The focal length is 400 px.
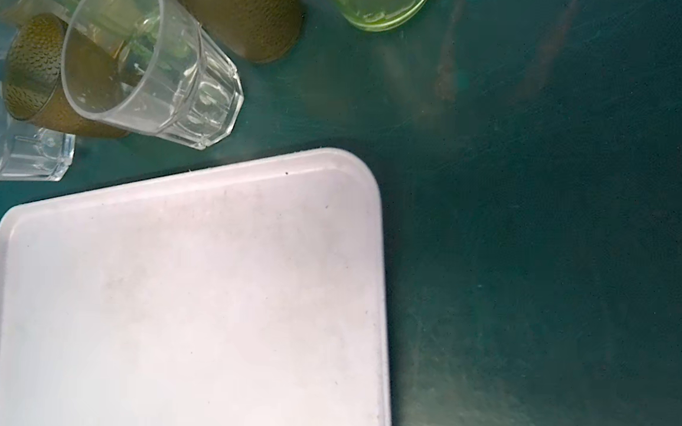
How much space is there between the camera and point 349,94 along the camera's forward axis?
253mm

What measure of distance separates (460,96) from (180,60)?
0.500 ft

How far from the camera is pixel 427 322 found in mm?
217

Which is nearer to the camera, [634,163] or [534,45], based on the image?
[634,163]

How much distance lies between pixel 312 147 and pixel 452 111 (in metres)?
0.082

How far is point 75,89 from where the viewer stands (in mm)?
219

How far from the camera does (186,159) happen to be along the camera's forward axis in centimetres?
29.1

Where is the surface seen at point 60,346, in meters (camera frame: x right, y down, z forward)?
(-0.242, 0.107, 0.303)

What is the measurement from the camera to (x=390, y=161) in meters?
0.238

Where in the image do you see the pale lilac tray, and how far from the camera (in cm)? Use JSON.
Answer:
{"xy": [195, 336], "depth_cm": 26.1}

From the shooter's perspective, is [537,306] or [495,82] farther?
[495,82]

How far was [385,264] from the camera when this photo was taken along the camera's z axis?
0.229 m

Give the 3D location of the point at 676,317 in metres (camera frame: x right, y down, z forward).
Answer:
(0.134, 0.041, 0.188)

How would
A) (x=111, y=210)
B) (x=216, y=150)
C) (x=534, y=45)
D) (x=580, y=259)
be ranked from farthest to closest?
(x=111, y=210), (x=216, y=150), (x=534, y=45), (x=580, y=259)

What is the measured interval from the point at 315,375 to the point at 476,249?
10.9 centimetres

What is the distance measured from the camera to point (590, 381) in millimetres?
193

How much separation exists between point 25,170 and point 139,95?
0.637 ft

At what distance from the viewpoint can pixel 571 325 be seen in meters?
0.198
